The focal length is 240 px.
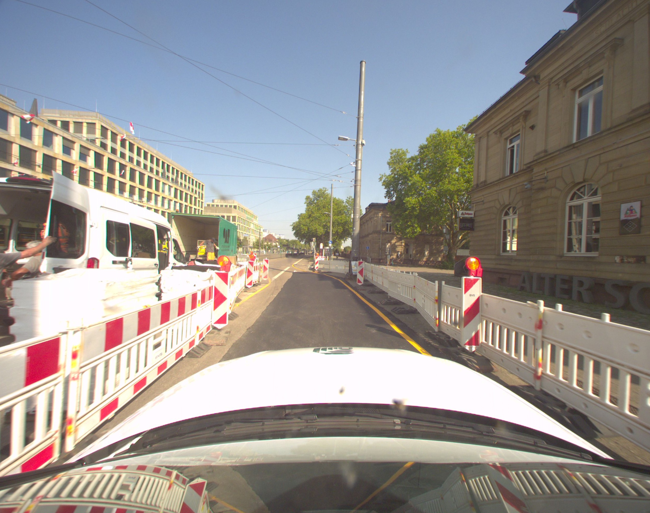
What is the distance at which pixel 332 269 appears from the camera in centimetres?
2016

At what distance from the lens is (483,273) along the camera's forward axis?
1504 centimetres

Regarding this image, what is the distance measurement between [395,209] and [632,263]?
1258 inches

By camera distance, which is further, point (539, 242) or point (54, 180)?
point (539, 242)

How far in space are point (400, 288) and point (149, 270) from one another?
7.08 metres

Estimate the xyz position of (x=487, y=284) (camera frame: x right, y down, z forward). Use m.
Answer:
(8.73, 1.61, 13.42)

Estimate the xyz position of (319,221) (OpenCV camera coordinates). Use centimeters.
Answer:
(-229, -794, 5727)

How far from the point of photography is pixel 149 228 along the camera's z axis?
6171mm

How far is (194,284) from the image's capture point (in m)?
4.76

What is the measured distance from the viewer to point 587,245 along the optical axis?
30.3ft

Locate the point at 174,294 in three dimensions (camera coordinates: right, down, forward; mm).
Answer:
(-2909, 741, 4567)

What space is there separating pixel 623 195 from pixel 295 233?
6323 centimetres

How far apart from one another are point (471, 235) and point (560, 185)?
21.8ft

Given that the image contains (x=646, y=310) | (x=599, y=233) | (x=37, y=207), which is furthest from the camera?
(x=599, y=233)

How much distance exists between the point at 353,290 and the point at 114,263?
746 cm

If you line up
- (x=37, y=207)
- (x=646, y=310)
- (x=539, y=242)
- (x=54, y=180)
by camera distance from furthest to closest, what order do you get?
(x=539, y=242) > (x=646, y=310) > (x=37, y=207) > (x=54, y=180)

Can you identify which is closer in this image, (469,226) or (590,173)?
(590,173)

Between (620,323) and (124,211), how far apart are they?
12052 mm

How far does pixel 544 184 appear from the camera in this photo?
10600 millimetres

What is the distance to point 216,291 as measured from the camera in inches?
187

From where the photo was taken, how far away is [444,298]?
15.5 feet

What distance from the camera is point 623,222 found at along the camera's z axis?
25.6 feet

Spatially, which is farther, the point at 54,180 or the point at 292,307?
the point at 292,307
